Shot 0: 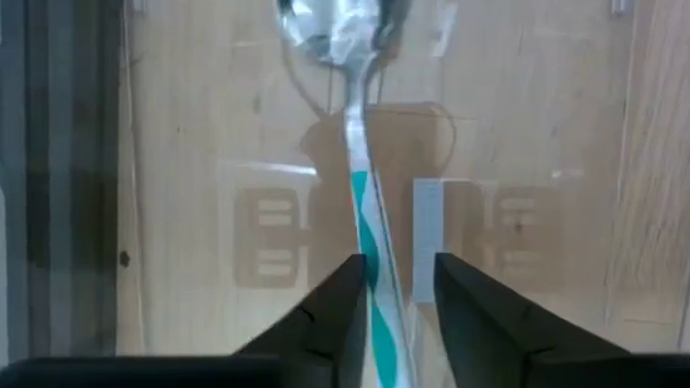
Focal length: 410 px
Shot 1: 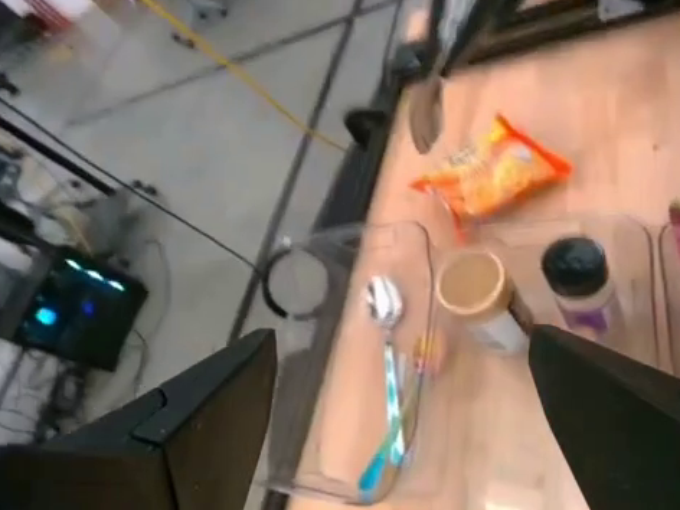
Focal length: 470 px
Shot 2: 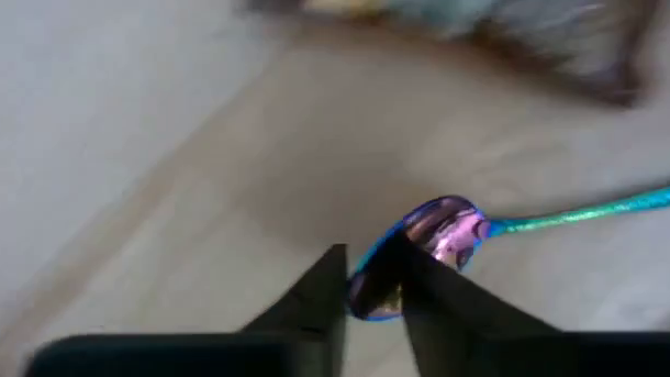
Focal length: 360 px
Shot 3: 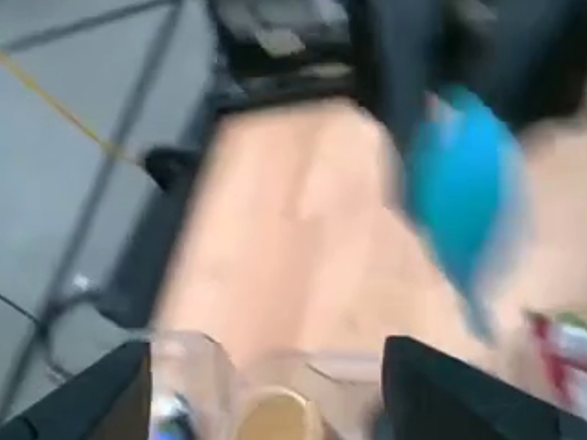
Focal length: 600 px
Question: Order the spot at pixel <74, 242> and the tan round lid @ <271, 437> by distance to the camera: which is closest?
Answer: tan round lid @ <271, 437>

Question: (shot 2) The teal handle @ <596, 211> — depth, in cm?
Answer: 10.3

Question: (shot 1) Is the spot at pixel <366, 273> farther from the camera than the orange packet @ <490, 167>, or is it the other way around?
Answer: spot at pixel <366, 273>

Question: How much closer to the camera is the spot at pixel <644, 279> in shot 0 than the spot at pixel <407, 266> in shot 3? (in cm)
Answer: 39.7

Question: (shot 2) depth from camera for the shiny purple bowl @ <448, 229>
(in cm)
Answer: 10.0

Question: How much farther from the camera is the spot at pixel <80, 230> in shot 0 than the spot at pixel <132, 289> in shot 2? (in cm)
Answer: 2.7

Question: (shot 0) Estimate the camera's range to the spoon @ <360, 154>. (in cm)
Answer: 11.6

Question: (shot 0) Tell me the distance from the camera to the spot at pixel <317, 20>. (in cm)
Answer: 11.0

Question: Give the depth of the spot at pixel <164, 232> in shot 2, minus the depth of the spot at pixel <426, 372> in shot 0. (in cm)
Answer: -3.0

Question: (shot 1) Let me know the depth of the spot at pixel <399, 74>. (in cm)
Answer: 71.0

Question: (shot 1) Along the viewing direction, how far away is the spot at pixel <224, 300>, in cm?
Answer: 206.8

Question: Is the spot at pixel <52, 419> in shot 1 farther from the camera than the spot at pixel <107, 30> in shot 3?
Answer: nope

